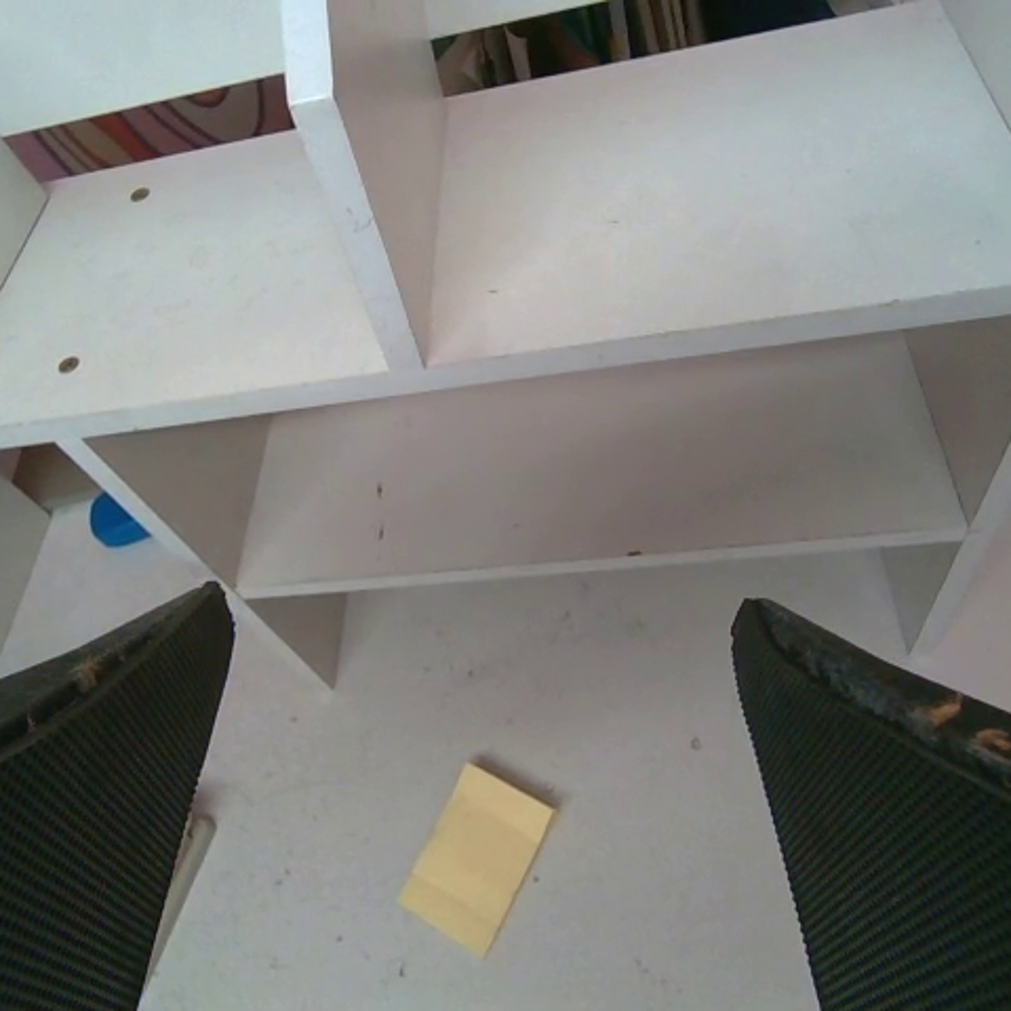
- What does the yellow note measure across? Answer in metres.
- roughly 0.050 m
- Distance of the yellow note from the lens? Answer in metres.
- roughly 0.412 m
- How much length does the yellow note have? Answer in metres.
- roughly 0.073 m
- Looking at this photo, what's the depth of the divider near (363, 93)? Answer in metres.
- roughly 0.207 m
